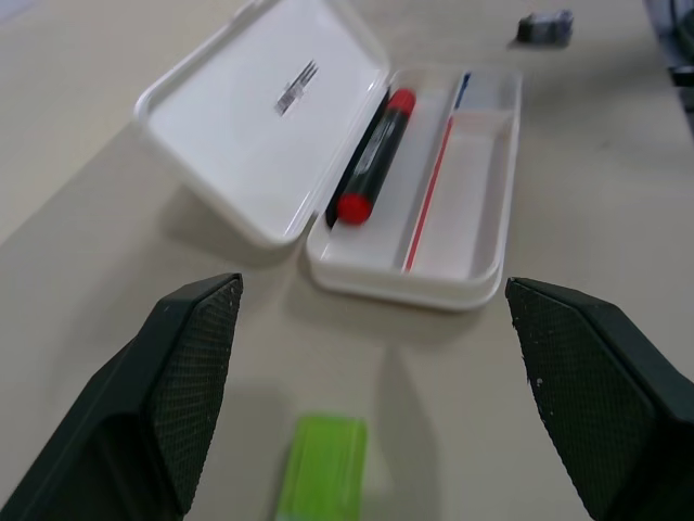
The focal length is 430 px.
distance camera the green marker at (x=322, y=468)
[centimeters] Roughly 13.9 cm from the viewpoint.
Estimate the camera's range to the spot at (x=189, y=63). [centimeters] The spot at (x=189, y=63) sits about 18.6 cm away.
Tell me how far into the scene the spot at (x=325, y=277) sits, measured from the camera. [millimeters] Its depth is about 196 mm.
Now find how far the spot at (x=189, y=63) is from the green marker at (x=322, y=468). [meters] Best guess: 0.173 m.
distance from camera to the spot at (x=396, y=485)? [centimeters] 13.6 cm.
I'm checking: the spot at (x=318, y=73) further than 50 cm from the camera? No.
